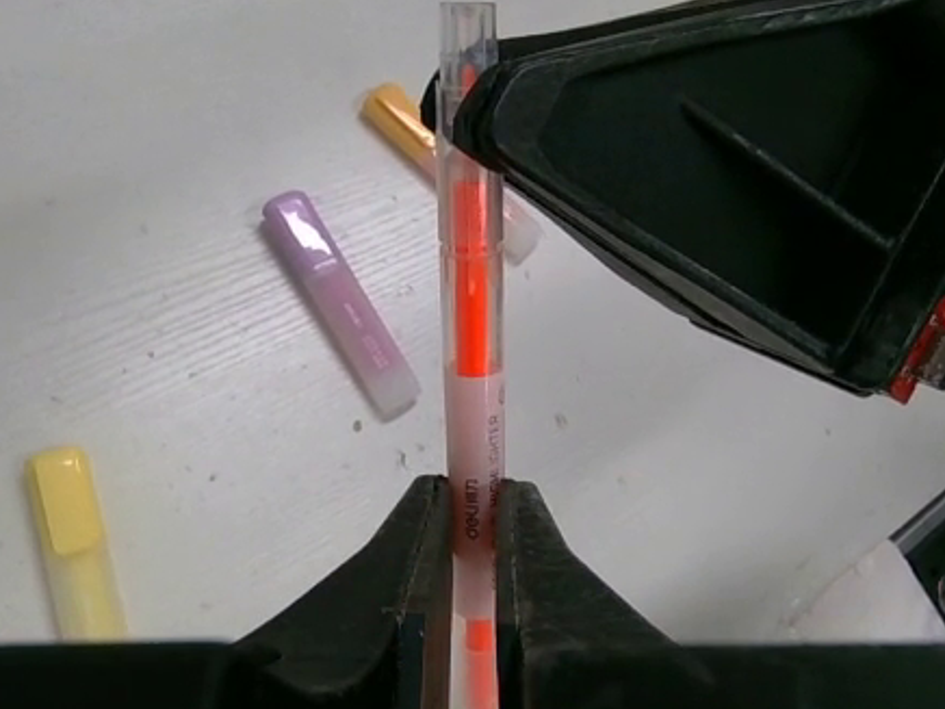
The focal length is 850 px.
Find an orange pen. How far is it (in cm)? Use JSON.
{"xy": [469, 189], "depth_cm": 12.2}
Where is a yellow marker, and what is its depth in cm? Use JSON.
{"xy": [87, 608], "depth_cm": 33.9}
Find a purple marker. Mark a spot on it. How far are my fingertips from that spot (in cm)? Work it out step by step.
Where the fingertips would meet: pixel (482, 494), depth ≈ 14.9 cm
Purple marker: pixel (295, 228), depth ≈ 41.0 cm
Forward = object depth - fingertip depth = 41.0 - 14.9 = 26.1 cm
Right of the fingertips ≈ -10.1 cm
Down from the fingertips ≈ -10.0 cm
Total distance = √(forward² + right² + down²) = √(26.1² + (-10.1)² + (-10.0)²) = 29.7 cm
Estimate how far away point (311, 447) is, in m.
0.398
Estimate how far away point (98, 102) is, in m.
0.403
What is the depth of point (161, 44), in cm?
42.2
